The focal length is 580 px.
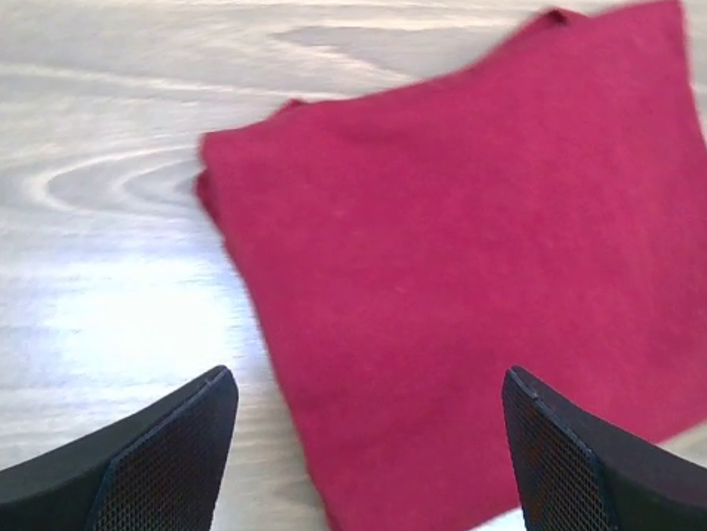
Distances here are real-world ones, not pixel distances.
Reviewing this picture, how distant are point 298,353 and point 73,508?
0.554 ft

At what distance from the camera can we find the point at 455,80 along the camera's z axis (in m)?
0.28

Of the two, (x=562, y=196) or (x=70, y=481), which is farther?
(x=562, y=196)

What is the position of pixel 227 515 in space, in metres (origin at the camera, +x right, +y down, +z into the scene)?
(-0.058, 0.114, 0.261)

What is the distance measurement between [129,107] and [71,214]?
0.06 meters

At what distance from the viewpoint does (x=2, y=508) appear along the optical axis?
0.06 m

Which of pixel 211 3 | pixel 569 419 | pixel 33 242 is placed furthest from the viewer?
pixel 211 3

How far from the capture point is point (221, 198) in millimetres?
247

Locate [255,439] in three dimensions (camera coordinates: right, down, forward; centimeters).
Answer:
(-4.5, 8.1, 26.7)

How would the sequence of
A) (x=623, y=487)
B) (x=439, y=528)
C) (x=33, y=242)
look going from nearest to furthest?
(x=623, y=487) < (x=439, y=528) < (x=33, y=242)

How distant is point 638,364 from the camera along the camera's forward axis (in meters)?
0.27

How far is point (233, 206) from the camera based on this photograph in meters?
0.25

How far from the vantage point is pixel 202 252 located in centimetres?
27.7

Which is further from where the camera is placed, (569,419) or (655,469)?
(569,419)

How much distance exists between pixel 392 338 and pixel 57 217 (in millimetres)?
161

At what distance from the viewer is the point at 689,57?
32.4cm

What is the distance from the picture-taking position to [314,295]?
25.2 centimetres

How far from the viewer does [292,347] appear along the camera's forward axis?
0.801 feet

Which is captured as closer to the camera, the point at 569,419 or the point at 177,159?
the point at 569,419

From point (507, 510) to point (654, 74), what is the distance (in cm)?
23.0

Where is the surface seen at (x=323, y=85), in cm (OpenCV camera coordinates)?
(-1.4, -8.9, 29.6)

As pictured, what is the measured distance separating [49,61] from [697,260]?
0.33 metres

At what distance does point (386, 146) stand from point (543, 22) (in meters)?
0.12
